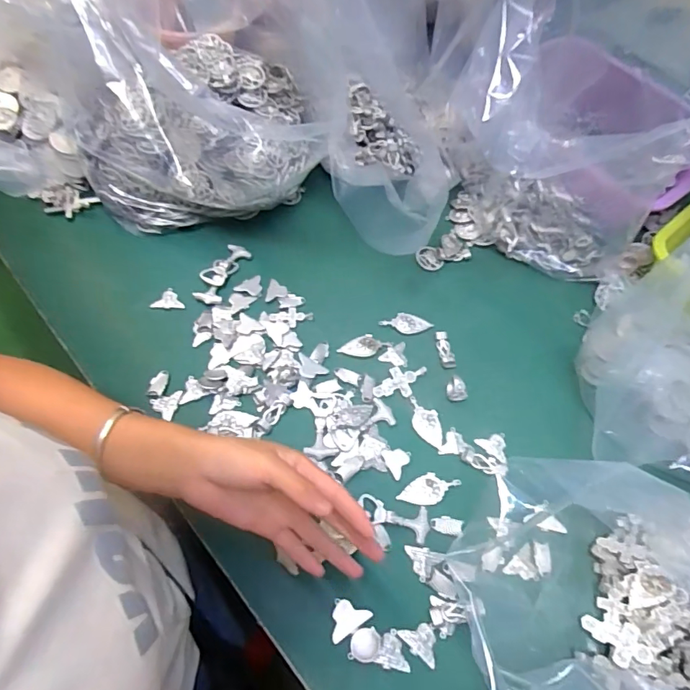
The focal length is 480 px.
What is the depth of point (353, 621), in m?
0.397
